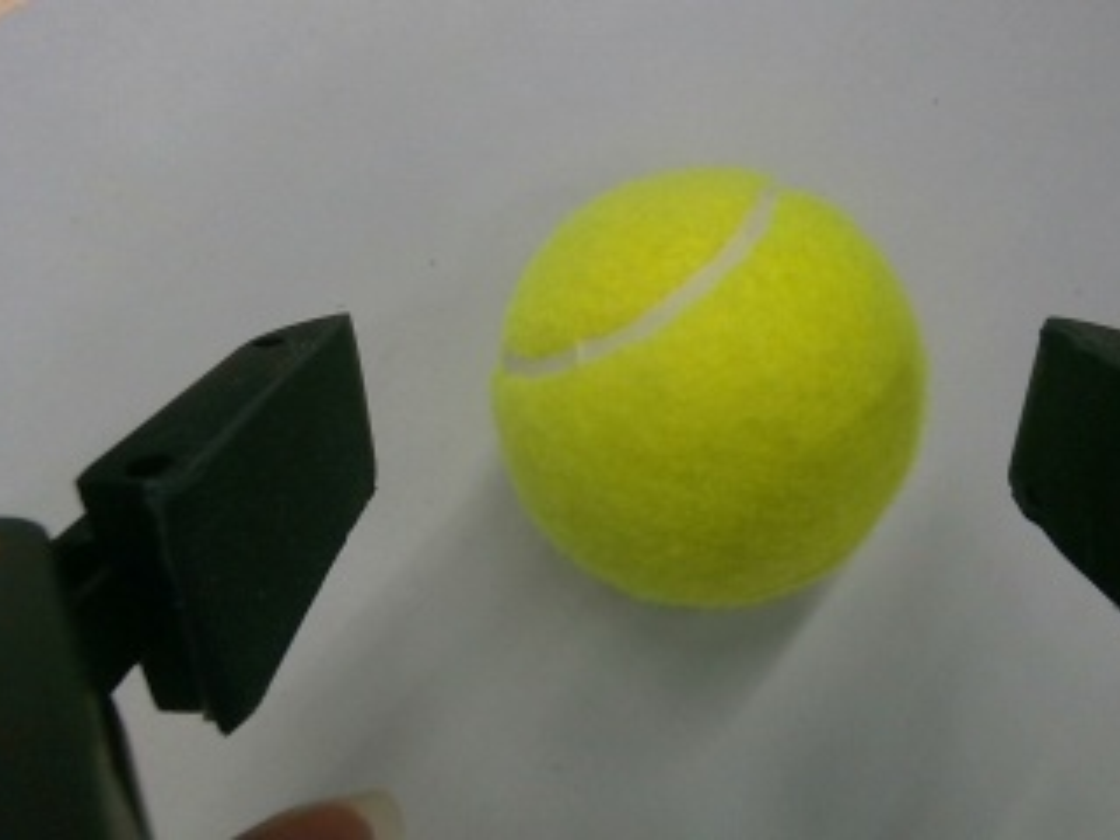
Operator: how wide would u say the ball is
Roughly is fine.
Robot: Probably around 6 cm.
